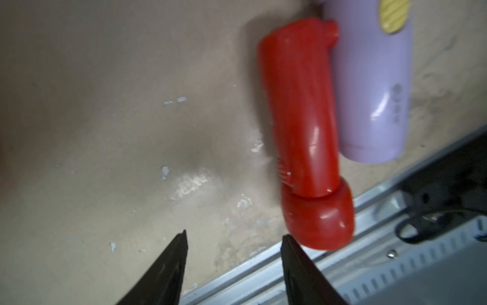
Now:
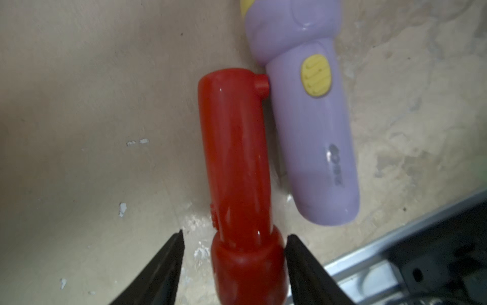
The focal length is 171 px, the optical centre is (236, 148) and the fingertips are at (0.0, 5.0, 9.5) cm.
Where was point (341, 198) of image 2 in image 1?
[394, 135]
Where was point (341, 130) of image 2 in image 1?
[408, 68]
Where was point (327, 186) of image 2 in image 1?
[384, 125]
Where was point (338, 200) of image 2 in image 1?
[392, 138]
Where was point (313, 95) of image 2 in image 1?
[388, 31]
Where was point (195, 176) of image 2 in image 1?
[238, 133]
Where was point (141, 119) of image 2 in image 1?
[177, 75]
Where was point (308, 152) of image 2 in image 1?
[372, 93]
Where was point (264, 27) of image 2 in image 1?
out of view
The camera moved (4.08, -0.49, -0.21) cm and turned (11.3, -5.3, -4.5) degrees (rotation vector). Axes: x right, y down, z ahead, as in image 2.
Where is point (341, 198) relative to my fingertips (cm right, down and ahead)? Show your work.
In image 1: (394, 135)
Lens distortion: small
Without the rotation = (394, 135) rotated by (-11.3, 5.3, 4.5) degrees = (428, 184)
Parallax in x = 428 − 341 = 87 px
Pixels from centre = 428 − 236 = 192 px
Depth = (focal length × move right − pixels from centre × move ahead) ÷ parallax = (171 × 4.08 − 192 × (-0.21)) ÷ 87 = (697.68 − (-40.32)) ÷ 87 = 738 ÷ 87 = 8.5 cm
Right of the camera ≈ 5.2 cm
Down from the camera ≈ 2.3 cm
From the fingertips = (right, down, depth) − fingertips = (5.2, 2.3, 8.5) − (0.0, 5.0, 9.5) = (5.2, -2.7, -1.0) cm
Between the fingers? no
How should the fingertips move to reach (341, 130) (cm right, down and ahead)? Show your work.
In image 1: (408, 68)
Lens distortion: small
Without the rotation = (408, 68) rotated by (-11.3, 5.3, 4.5) degrees = (435, 115)
Parallax in x = 435 − 341 = 94 px
Pixels from centre = 435 − 236 = 199 px
Depth = (focal length × move right − pixels from centre × move ahead) ÷ parallax = (171 × 4.08 − 199 × (-0.21)) ÷ 94 = (697.68 − (-41.79)) ÷ 94 = 739.47 ÷ 94 = 7.9 cm
Right of the camera = (x − centre x) × depth ÷ focal length = (341 − 236) × 7.9 ÷ 171 = 4.9 cm
Down from the camera = (y − centre y) × depth ÷ focal length = (130 − 148) × 7.9 ÷ 171 = -0.8 cm
From the fingertips = (right, down, depth) − fingertips = (4.9, -0.8, 7.9) − (0.0, 5.0, 9.5) = (4.9, -5.8, -1.6) cm
Between the fingers? no
